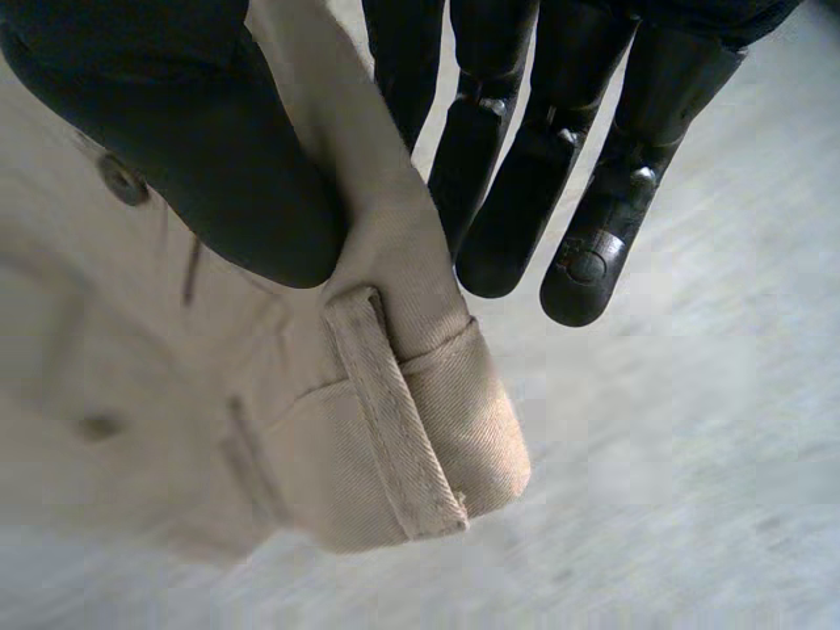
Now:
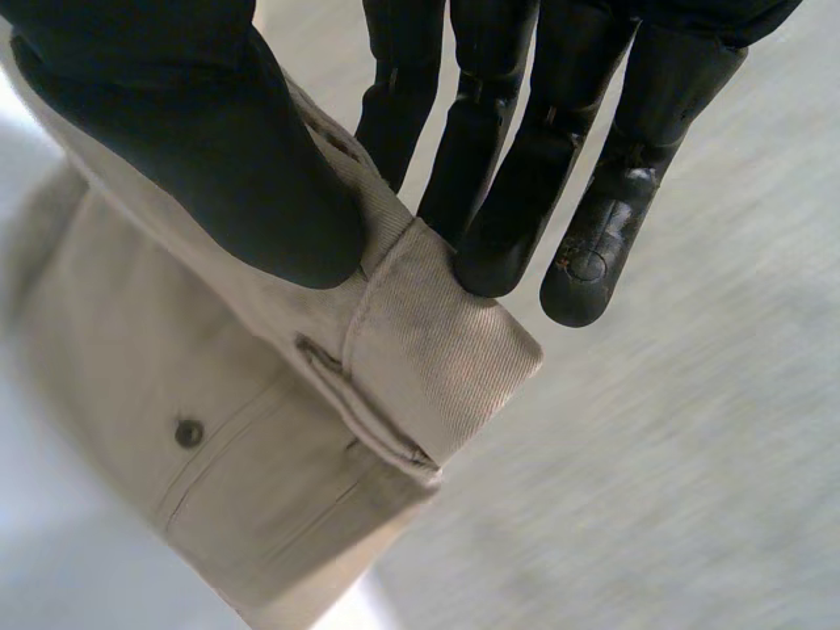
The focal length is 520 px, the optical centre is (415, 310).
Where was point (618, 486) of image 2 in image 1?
out of view
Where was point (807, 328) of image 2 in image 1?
[553, 524]
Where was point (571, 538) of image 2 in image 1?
out of view
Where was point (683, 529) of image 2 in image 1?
out of view
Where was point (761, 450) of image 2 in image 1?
out of view
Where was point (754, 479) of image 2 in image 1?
out of view
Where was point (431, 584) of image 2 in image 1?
out of view
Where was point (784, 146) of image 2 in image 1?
[530, 345]
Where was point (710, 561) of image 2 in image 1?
out of view
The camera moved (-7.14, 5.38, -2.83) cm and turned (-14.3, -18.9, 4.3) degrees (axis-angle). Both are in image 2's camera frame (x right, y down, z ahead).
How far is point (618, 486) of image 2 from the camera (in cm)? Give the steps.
In image 1: out of view, so can't triangulate
Depth ≈ 53.5 cm
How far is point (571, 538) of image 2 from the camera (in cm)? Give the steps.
In image 1: out of view, so can't triangulate
Depth ≈ 53.8 cm
